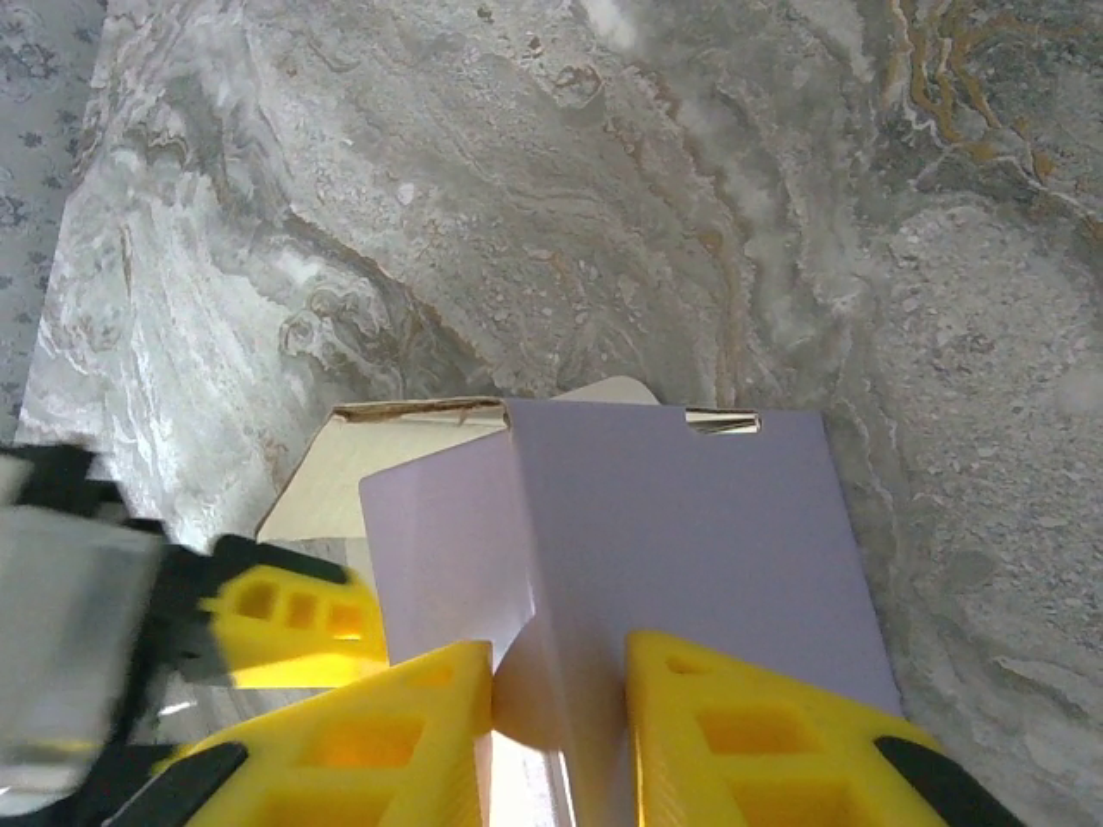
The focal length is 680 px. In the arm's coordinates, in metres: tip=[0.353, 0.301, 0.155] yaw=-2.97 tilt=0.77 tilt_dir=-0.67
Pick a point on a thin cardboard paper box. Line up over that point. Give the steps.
Thin cardboard paper box: at (690, 517)
Going straight down, the gripper lands at: (561, 669)
Gap right in the picture: about 0.004 m
Gap up in the picture: about 0.020 m
Picture right, in the arm's axes = (cos(yaw), sin(yaw)) = (cos(-2.97), sin(-2.97)) = (-0.985, -0.171)
Picture up, in the arm's axes = (-sin(yaw), cos(yaw)) = (0.171, -0.985)
Move = gap right * picture right + gap up * picture up = 0.004 * (-0.985, -0.171) + 0.020 * (0.171, -0.985) = (-0.001, -0.020) m
Goal = tip + move = (0.353, 0.301) + (-0.001, -0.020) = (0.352, 0.281) m
Length of the move = sqrt((-0.001)^2 + (-0.020)^2) = 0.02002 m
Lined up to begin with (within 0.02 m)? 0.02002 >= 0.02, so no
